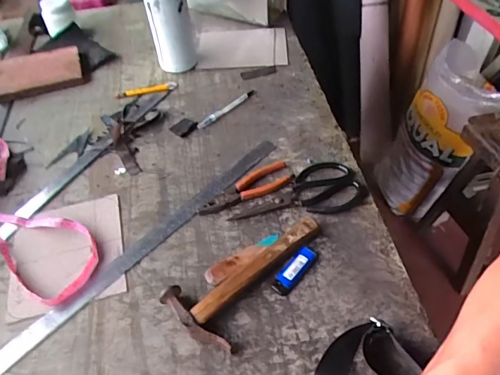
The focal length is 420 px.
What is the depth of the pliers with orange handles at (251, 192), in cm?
70.1
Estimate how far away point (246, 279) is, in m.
0.574
